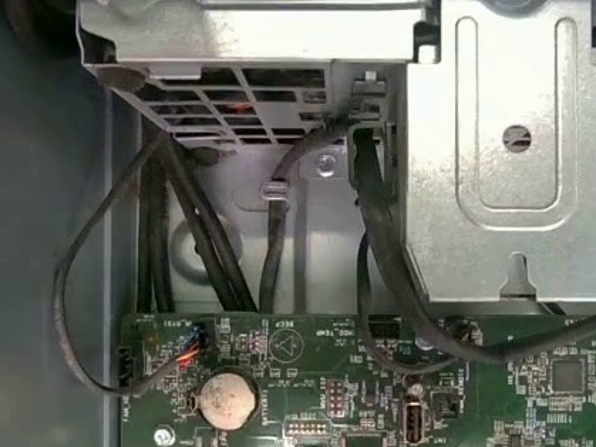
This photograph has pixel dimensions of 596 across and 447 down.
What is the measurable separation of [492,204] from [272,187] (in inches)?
4.47

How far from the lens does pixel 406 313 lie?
0.138 meters

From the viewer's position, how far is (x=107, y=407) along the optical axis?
0.662 feet

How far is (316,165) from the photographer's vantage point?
221 mm

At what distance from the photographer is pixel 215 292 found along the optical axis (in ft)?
0.720

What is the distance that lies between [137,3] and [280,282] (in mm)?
120

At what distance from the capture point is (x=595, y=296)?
0.118 metres

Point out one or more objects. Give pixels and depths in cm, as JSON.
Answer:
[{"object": "metal drive cage", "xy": [504, 131], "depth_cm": 12.3}]

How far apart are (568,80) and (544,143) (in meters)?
0.015

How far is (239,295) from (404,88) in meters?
0.117

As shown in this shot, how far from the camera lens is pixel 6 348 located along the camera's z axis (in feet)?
0.478

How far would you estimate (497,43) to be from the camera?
0.125m

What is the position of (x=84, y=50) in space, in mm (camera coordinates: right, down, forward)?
(-49, -39, 136)

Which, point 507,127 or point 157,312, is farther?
point 157,312

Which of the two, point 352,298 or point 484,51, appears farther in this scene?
point 352,298

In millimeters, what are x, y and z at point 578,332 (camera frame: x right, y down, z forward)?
(99, 38, 189)

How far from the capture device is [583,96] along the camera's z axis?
0.122 metres

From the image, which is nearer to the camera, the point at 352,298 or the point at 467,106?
the point at 467,106
